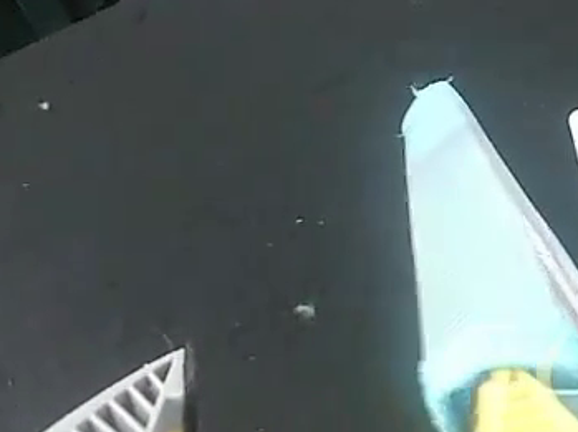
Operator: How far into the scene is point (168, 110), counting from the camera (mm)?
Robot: about 450 mm
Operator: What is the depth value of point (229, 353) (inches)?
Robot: about 14.3 in
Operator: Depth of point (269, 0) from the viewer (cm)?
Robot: about 47.7 cm
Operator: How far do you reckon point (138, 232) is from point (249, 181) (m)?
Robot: about 0.067 m
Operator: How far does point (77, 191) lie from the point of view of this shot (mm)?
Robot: about 434 mm
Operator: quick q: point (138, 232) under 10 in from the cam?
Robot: no
